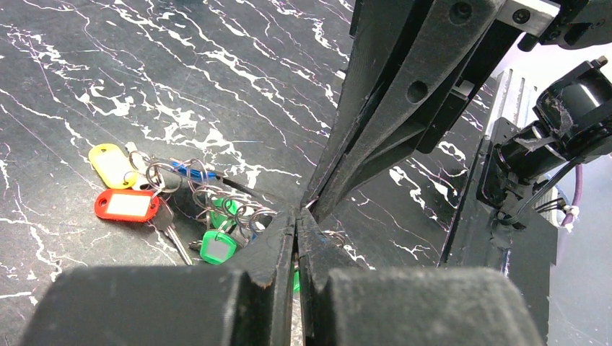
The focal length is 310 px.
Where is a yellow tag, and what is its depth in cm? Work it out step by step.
Position in the image: (107, 156)
Edge pixels: (99, 175), (126, 157)
Size in the image = √((126 - 99)² + (175 - 157)²) = 32 px
Real size ≈ 2.3 cm
Distance from the camera = focal length × real size / size in the image = 310 × 2.3 / 32 = 22.3 cm
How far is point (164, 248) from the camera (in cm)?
22.3
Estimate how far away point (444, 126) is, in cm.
17.1
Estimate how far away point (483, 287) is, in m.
0.03
